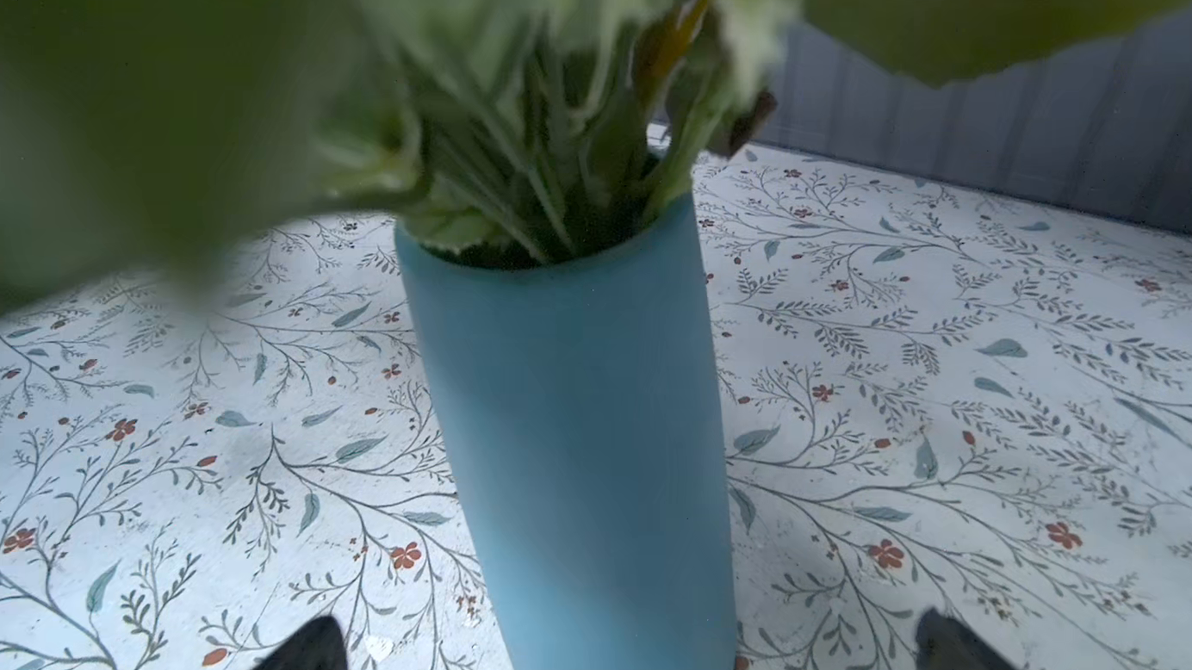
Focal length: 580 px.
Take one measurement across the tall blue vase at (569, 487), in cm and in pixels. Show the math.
Actual size ≈ 8.0 cm
Edge pixels: (460, 502), (725, 468)
Apparent size = sqrt((725 - 460)^2 + (502 - 468)^2) = 267 px
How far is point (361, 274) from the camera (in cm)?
51.5
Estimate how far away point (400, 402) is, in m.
0.394
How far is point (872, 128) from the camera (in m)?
0.614
